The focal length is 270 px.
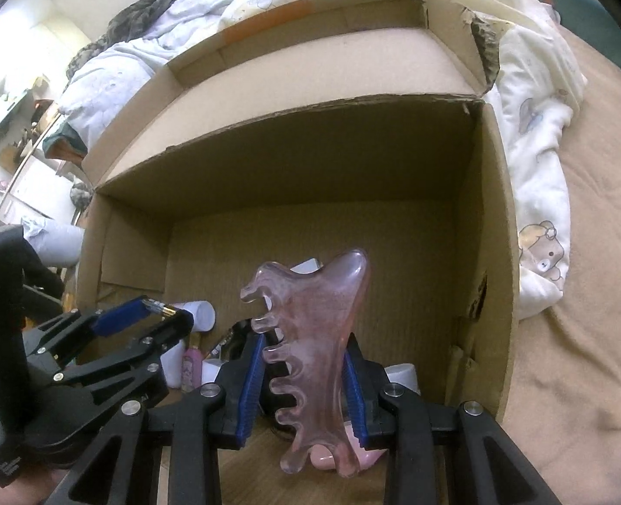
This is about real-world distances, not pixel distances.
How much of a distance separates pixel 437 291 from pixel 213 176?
166 millimetres

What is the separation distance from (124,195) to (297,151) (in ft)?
0.55

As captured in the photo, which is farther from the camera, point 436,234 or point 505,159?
point 436,234

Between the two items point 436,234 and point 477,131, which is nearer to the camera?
point 477,131

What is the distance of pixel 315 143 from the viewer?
124 millimetres

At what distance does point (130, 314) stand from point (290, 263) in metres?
0.14

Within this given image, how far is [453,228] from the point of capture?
161mm

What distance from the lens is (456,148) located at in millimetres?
104

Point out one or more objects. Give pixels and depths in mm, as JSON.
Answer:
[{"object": "translucent pink toothed massage comb", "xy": [315, 332], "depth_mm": 104}]

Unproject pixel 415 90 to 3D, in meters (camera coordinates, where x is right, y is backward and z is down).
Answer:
(0.041, -0.084, -0.063)

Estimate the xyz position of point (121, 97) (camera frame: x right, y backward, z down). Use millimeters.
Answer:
(-345, -339, -297)

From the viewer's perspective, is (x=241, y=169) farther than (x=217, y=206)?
No

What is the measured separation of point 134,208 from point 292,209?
16.0 cm

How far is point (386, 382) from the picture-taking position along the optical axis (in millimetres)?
81

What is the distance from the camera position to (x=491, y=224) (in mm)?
83

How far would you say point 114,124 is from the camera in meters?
0.19

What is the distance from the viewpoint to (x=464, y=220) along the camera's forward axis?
0.428 feet

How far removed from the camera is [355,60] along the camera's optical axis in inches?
4.79
